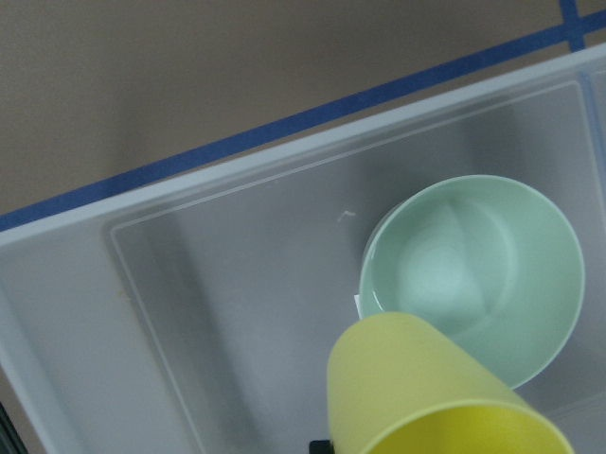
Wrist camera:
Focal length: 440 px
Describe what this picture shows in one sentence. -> A yellow cup is seen close up above a pale whitish container that holds a pale green round cup or bowl, on a brownish surface marked with blue lines.
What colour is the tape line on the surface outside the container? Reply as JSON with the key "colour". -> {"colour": "blue"}
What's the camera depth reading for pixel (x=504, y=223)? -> Roughly 26.6 centimeters from the viewpoint.
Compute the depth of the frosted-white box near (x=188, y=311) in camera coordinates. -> It's about 26.5 centimeters away.
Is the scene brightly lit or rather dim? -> The scene is rather dim, with soft, muted lighting.
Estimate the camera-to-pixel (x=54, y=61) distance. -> Roughly 23.5 centimeters from the viewpoint.
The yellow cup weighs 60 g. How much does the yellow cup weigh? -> The yellow cup weighs 60 g.
